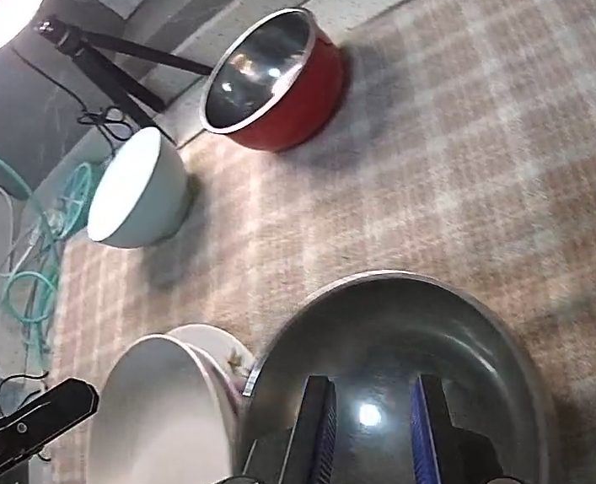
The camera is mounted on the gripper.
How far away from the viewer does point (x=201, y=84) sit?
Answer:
60.2 centimeters.
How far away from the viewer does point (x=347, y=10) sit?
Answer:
46.1 centimeters.
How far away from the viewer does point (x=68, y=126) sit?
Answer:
67.8 centimeters.
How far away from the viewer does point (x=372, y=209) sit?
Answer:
31.1 centimeters.
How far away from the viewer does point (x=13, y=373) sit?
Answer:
70.0 centimeters.
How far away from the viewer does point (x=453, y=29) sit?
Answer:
31.7 centimeters.
